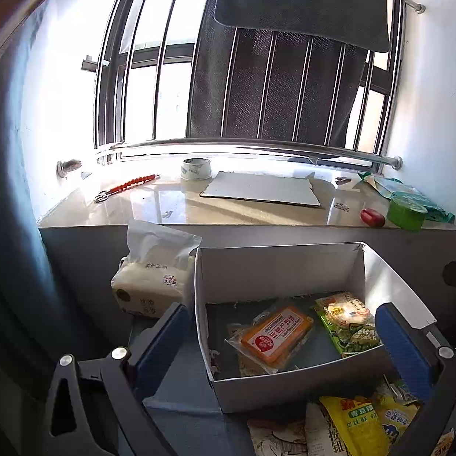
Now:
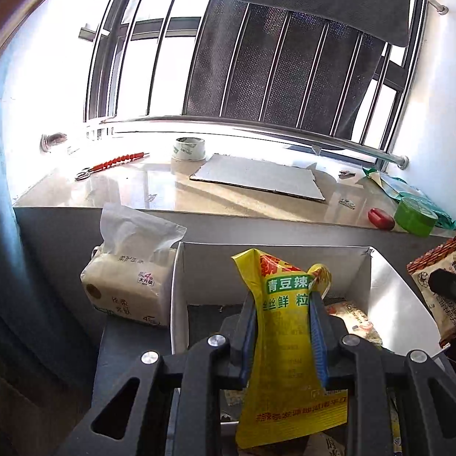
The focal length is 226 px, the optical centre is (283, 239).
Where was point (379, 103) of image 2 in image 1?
[368, 109]
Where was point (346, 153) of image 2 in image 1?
[342, 160]
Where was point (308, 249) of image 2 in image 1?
[306, 248]
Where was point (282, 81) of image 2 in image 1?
[275, 98]
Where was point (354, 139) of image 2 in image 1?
[348, 146]
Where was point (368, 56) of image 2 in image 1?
[353, 65]
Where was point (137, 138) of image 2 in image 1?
[145, 161]
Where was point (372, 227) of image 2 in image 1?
[365, 225]
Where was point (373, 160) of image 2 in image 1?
[368, 163]
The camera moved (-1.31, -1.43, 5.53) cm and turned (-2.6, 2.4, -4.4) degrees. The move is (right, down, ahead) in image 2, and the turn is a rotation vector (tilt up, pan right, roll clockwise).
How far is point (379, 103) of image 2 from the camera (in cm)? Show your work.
Same point in image 1: (368, 109)
Lens distortion: too large to triangulate
Depth by eye ~ 72.8 cm
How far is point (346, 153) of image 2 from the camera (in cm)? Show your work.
Same point in image 1: (342, 160)
Lens distortion: too large to triangulate
Depth by eye ~ 84.4 cm
